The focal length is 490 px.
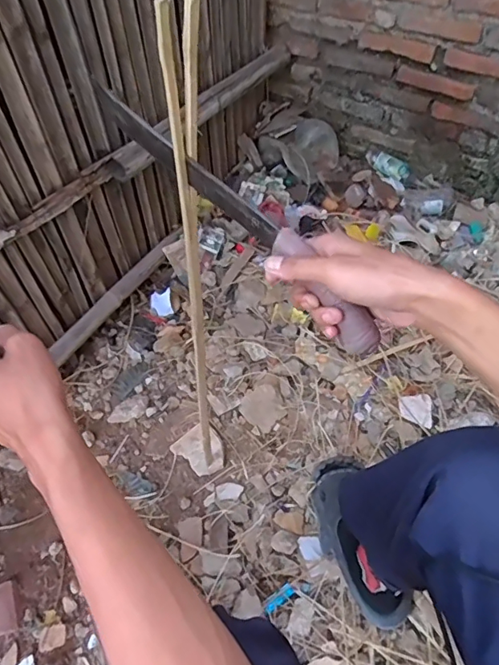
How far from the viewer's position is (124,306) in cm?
133.4

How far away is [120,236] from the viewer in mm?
1242

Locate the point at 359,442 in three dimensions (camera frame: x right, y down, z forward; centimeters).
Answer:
(23.6, 23.8, 105.0)

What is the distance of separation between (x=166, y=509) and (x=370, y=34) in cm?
140.3

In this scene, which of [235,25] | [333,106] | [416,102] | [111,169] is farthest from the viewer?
[333,106]

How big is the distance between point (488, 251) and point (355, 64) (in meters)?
0.702

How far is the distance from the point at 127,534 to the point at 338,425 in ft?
2.640

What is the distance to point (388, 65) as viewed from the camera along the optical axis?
4.775 ft

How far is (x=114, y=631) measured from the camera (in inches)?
11.41

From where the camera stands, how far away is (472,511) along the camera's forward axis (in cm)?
43.1

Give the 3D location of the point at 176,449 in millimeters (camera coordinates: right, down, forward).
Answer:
(-159, 256, 1070)

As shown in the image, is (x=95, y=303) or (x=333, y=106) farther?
(x=333, y=106)

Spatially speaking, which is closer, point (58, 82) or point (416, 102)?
point (58, 82)

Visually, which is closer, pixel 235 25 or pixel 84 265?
pixel 84 265

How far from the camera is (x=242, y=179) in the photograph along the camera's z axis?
5.157 feet

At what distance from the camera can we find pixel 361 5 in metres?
1.390

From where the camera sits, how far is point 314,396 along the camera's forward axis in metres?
1.110

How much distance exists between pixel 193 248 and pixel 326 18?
1262 mm

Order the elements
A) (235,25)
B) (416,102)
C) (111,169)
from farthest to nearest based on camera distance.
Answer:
(416,102) → (235,25) → (111,169)

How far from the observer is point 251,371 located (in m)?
1.158

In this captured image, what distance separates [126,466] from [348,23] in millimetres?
1378

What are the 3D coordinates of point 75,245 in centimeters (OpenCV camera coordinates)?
(-39.2, -19.6, 110.4)

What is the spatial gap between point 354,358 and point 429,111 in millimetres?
832
